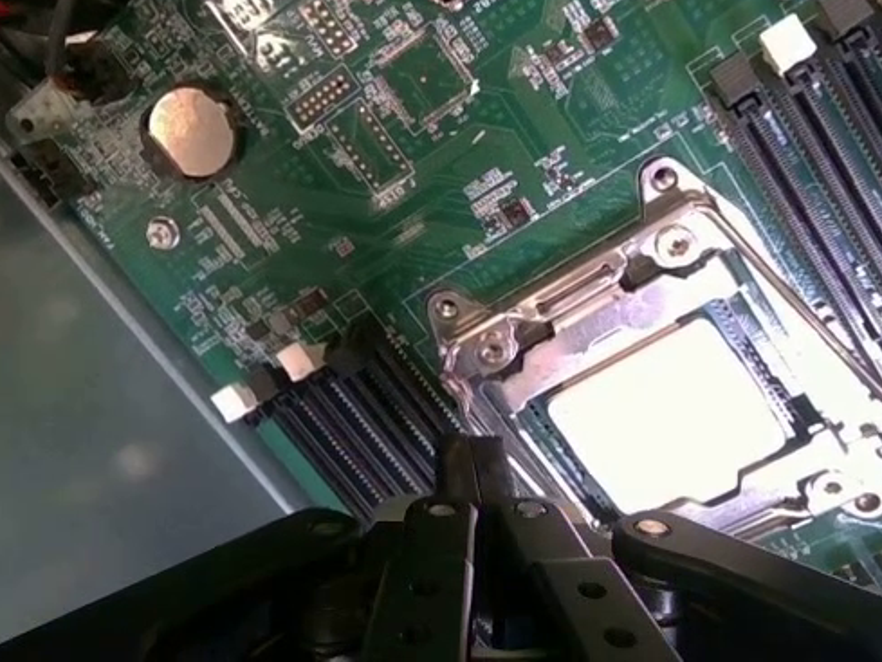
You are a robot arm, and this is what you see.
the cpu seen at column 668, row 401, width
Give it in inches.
1.7 inches
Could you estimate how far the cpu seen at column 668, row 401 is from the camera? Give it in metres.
0.159 metres
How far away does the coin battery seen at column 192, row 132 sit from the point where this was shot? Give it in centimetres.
15.7 centimetres
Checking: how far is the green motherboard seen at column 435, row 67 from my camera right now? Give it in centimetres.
15.0 centimetres
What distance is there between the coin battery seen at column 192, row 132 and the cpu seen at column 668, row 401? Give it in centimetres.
12.2 centimetres
